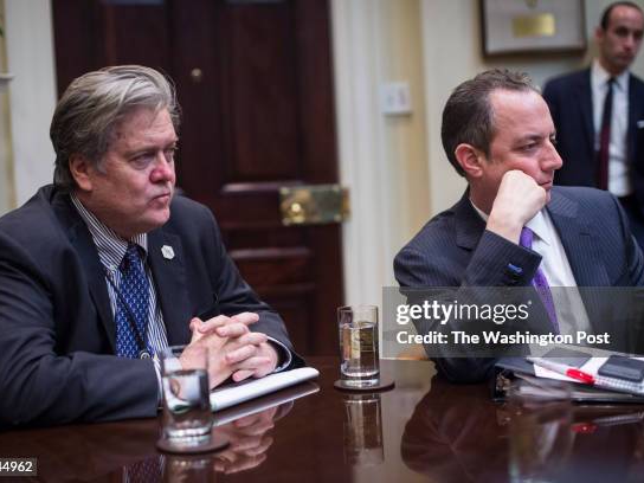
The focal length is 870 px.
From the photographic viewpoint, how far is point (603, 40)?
12.7ft

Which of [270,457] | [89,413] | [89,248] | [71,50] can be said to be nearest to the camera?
[270,457]

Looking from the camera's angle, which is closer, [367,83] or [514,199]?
[514,199]

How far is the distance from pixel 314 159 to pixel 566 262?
6.84 ft

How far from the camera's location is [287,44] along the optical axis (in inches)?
152

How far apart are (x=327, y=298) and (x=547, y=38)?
1.53 meters

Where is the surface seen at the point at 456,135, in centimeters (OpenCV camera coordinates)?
(32, -25, 207)

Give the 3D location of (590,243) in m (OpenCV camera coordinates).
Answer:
(0.60, 0.00, 1.95)

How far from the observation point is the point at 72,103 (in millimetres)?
1755

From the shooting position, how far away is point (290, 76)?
387 cm

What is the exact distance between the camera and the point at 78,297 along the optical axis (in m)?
1.66

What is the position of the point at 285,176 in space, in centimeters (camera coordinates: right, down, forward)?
(-16, -29, 390)

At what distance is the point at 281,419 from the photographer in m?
1.38

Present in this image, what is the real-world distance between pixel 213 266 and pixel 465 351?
0.67 meters

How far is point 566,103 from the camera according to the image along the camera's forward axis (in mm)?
3883

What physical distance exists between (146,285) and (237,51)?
219 cm

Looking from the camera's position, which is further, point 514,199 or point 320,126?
point 320,126

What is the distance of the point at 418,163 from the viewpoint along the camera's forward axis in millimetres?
3963

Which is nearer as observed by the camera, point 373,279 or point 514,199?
point 514,199

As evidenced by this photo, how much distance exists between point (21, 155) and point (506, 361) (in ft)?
8.69

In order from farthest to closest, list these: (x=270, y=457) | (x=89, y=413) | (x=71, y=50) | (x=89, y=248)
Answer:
(x=71, y=50)
(x=89, y=248)
(x=89, y=413)
(x=270, y=457)

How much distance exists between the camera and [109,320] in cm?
170

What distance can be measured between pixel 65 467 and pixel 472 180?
118 centimetres
